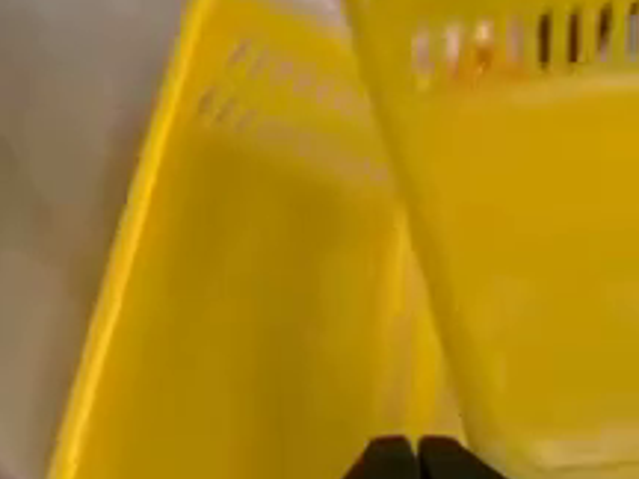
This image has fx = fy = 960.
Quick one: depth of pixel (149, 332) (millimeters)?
276 mm, roughly.
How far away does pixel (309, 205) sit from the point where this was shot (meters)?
Roughly 0.329 m.
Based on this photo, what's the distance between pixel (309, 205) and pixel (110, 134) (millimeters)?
Straight line: 69 mm.
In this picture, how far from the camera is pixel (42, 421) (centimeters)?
I'd say 26.8 cm.
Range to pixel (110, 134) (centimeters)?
Maybe 31.0 cm.
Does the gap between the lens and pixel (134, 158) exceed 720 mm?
no
